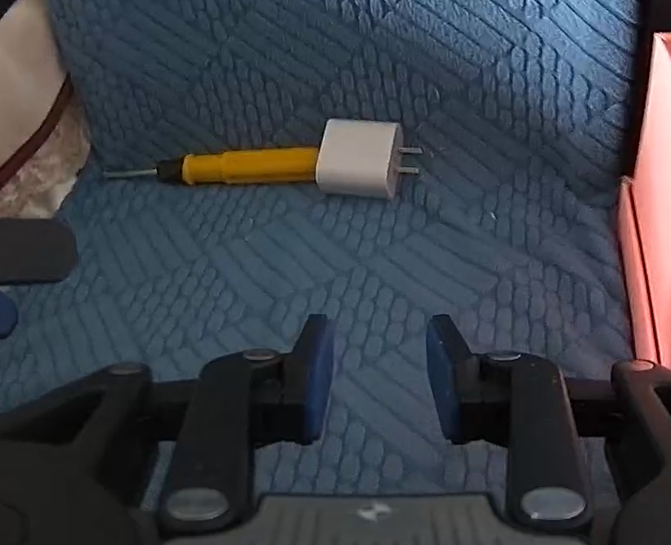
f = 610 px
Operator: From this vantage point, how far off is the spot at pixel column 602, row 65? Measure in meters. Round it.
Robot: The spot at pixel column 602, row 65 sits about 0.25 m away.
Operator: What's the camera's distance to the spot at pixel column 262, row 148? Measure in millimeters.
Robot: Close to 362 mm.
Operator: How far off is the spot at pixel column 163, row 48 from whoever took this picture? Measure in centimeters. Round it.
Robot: The depth is 34 cm.
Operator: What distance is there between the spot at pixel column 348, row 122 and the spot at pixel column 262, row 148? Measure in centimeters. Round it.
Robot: Around 7 cm.
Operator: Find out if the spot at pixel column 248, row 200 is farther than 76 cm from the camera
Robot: No
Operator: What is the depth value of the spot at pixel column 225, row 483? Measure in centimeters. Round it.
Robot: Its depth is about 7 cm.
